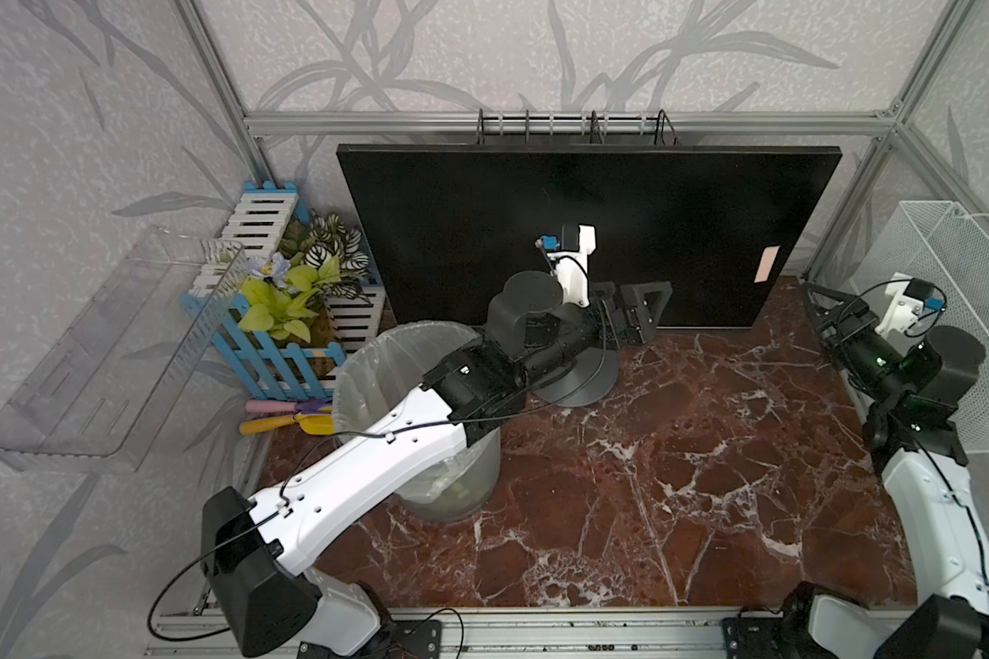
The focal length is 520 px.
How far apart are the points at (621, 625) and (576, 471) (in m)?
0.244
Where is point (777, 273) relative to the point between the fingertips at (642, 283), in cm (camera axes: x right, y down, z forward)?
23.4, -2.5, 15.1
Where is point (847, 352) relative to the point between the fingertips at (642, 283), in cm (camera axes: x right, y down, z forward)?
26.6, 8.6, 2.3
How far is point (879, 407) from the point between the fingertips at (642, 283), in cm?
30.7
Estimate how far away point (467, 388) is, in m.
0.502
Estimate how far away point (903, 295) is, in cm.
66.7
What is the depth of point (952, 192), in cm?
82.5
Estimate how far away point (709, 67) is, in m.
0.913
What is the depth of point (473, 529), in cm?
86.5
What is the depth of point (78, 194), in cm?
64.9
